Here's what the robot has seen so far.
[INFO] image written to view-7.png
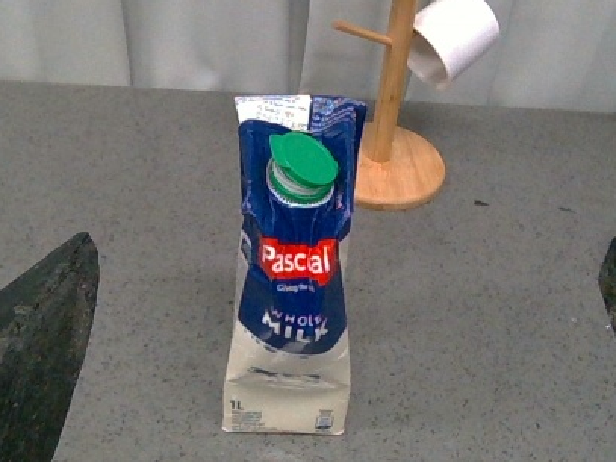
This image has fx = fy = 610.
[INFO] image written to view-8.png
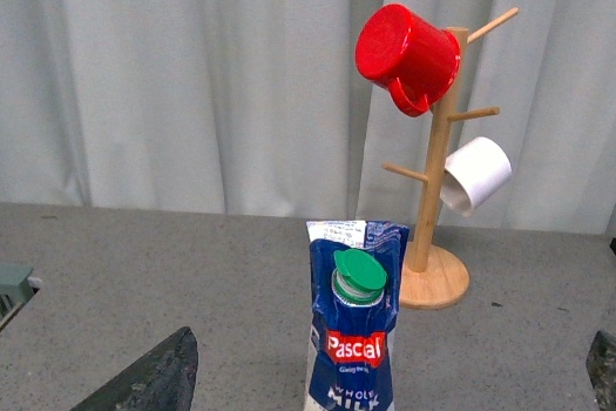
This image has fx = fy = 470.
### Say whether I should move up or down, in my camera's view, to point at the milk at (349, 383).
down

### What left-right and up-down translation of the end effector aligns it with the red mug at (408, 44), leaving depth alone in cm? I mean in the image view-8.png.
right: 4.1 cm, up: 2.9 cm

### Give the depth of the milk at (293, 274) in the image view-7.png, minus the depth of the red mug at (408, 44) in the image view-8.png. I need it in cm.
-11.1 cm

